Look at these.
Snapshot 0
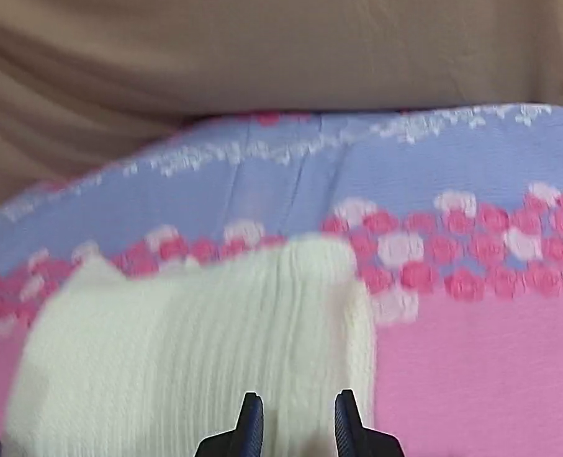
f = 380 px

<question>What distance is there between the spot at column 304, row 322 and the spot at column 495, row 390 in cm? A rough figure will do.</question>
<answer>approx 11 centimeters</answer>
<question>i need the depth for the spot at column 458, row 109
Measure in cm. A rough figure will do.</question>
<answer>About 39 centimeters from the camera.</answer>
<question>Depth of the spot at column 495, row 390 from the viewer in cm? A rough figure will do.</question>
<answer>17 centimeters or so.</answer>
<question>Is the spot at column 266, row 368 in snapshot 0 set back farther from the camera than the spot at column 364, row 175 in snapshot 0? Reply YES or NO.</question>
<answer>NO</answer>
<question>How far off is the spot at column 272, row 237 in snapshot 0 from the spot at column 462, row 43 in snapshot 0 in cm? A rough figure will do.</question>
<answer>~32 centimeters</answer>
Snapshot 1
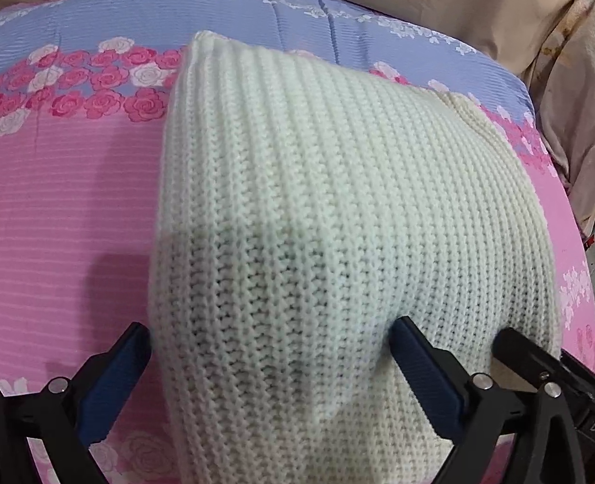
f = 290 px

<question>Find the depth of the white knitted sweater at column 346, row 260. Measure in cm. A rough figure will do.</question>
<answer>9 centimeters or so.</answer>
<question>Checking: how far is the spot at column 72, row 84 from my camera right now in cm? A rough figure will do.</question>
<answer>15 centimeters, roughly.</answer>
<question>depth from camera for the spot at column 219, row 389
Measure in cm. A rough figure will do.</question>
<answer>Estimated at 8 centimeters.</answer>
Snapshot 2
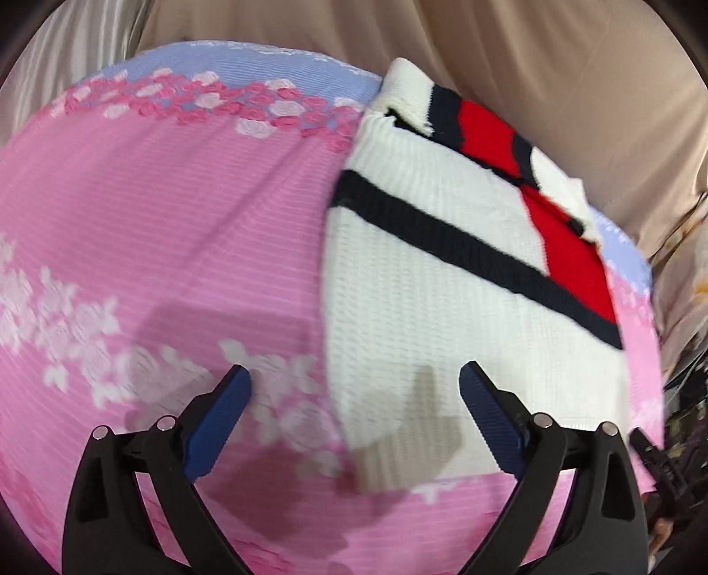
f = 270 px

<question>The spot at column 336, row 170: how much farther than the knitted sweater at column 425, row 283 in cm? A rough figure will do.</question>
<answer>3 centimeters behind.</answer>
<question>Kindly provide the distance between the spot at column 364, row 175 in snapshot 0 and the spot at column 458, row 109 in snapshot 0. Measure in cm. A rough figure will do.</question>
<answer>Close to 16 centimeters.</answer>
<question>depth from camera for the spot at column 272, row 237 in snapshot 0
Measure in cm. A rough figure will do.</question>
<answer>I'd say 32 centimeters.</answer>
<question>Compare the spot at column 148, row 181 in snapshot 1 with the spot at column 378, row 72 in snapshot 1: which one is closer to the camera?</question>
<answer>The closer one is the spot at column 148, row 181 in snapshot 1.</answer>
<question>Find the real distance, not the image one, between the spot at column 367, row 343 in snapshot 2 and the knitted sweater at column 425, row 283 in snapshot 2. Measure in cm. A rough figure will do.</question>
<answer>Best guess: 6 centimeters.</answer>
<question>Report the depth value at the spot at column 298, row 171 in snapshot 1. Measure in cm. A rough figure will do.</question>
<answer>Its depth is about 9 centimeters.</answer>
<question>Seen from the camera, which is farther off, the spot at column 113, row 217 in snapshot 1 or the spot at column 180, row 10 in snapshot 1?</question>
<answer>the spot at column 180, row 10 in snapshot 1</answer>
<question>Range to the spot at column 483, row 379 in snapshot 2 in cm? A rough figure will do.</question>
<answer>That's 10 centimeters.</answer>
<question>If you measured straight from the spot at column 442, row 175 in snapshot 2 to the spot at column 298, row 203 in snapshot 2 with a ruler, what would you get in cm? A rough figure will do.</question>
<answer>15 centimeters</answer>
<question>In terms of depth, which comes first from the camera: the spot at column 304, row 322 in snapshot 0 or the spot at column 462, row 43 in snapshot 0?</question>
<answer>The spot at column 304, row 322 in snapshot 0 is in front.</answer>
